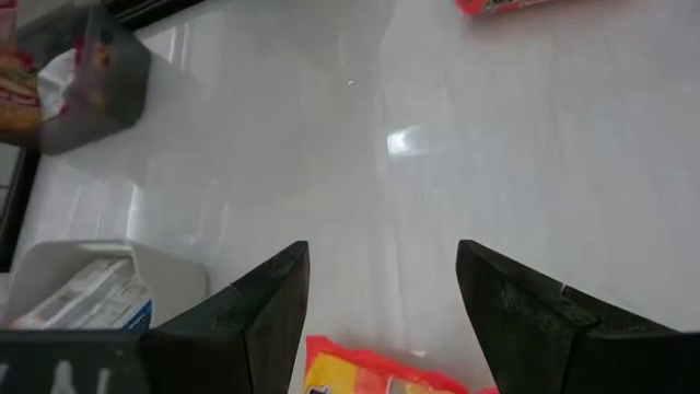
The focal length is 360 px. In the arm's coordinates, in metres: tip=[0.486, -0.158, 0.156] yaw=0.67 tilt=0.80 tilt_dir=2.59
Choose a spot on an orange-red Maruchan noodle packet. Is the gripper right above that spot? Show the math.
Orange-red Maruchan noodle packet: at (346, 371)
Going straight down, the gripper lands at: (442, 308)
Gap right in the picture ≈ -0.062 m
Gap up in the picture ≈ -0.039 m
Picture right, in the arm's axes = (cos(yaw), sin(yaw)) = (cos(0.67), sin(0.67)) = (0.784, 0.621)
Picture up, in the arm's axes = (-sin(yaw), cos(yaw)) = (-0.621, 0.784)
Move = gap right × picture right + gap up × picture up = -0.062 × (0.784, 0.621) + (-0.039) × (-0.621, 0.784) = (-0.024, -0.069) m
New position = tip + move = (0.486, -0.158) + (-0.024, -0.069) = (0.462, -0.227) m
Distance to move = √((-0.024)² + (-0.069)²) = 0.073 m
Lined up (within 0.02 m)? 0.073 ≥ 0.02, so no
